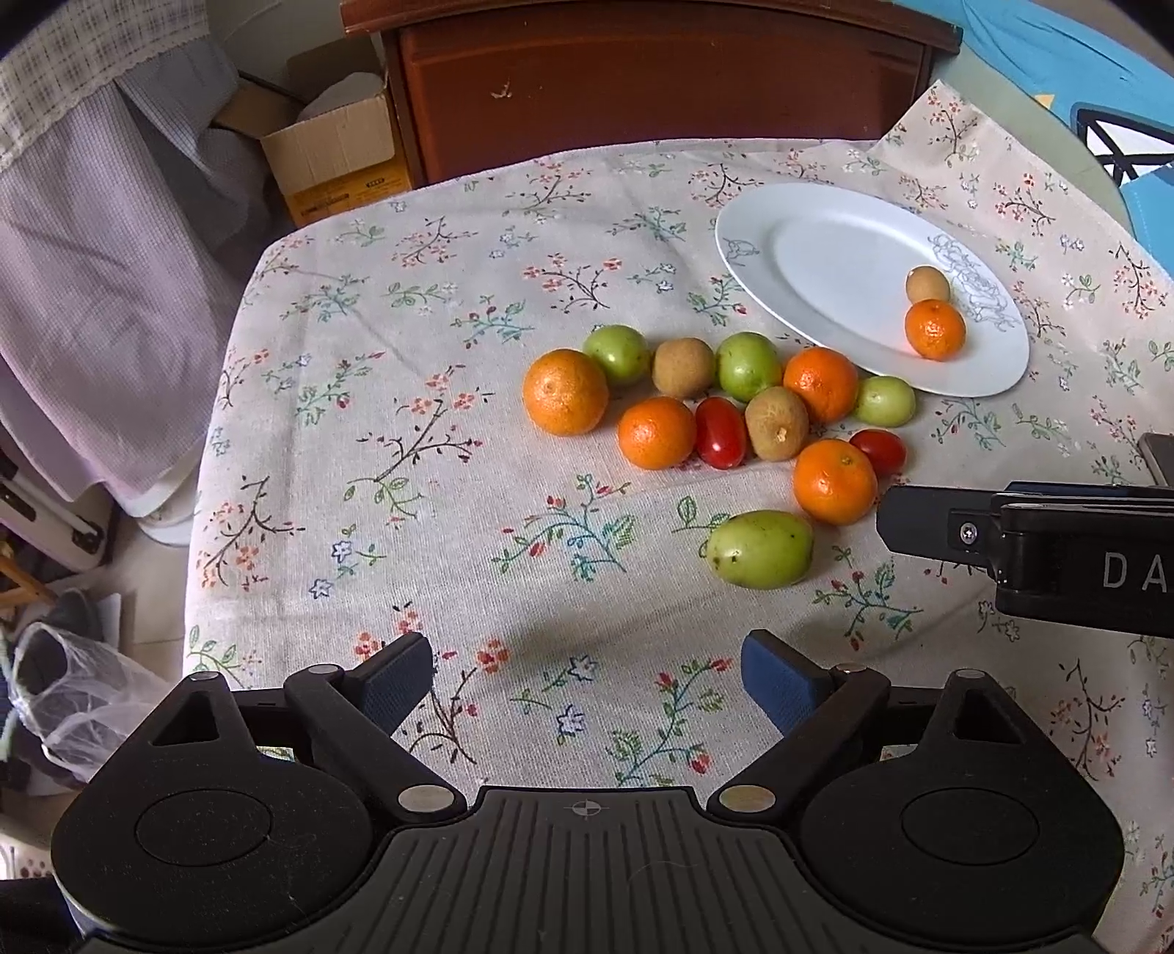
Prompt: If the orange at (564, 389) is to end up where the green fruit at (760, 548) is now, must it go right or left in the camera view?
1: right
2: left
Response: 1

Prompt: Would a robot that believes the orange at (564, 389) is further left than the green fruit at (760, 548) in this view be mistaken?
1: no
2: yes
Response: 1

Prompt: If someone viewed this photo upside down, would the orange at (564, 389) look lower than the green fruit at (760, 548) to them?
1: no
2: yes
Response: 2

